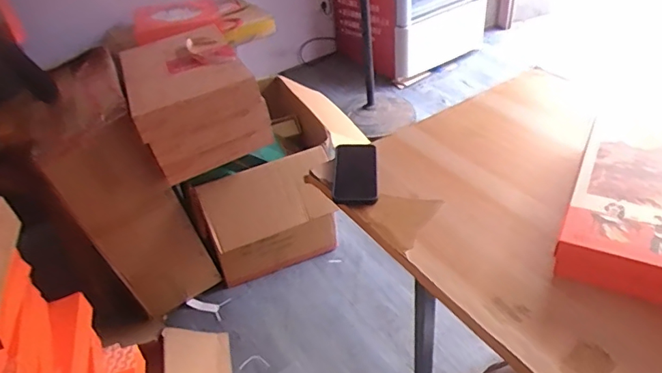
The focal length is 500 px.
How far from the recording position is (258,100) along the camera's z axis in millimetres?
1338

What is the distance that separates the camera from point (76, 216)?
51.93 inches

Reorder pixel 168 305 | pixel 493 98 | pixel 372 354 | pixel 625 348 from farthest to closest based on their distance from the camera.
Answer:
pixel 168 305, pixel 372 354, pixel 493 98, pixel 625 348

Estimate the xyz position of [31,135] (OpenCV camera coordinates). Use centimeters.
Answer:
(-71.4, -12.1, 120.2)

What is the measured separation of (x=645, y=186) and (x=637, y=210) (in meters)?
0.062

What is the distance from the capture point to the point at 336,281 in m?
1.775

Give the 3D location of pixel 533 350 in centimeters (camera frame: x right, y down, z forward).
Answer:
(23.8, 19.2, 59.2)

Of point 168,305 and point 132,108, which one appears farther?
point 168,305

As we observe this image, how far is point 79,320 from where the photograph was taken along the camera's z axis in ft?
3.803

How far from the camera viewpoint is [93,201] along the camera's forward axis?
1.311 m

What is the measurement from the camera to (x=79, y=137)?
1211 millimetres

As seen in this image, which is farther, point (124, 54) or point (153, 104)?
point (124, 54)

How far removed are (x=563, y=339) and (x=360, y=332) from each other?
3.182 ft

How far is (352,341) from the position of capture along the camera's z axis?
4.938 ft

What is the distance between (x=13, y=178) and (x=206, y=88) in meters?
0.504

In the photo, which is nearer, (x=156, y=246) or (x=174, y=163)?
(x=174, y=163)

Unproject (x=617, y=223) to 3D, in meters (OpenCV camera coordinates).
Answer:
(0.378, 0.048, 0.664)

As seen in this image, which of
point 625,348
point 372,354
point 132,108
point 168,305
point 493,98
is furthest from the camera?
point 168,305

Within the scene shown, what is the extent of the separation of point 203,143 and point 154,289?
22.05 inches

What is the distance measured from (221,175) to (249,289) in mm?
477

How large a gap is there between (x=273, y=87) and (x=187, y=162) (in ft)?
2.112

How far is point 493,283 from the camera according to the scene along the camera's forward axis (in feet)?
2.238

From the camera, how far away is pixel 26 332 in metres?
1.044
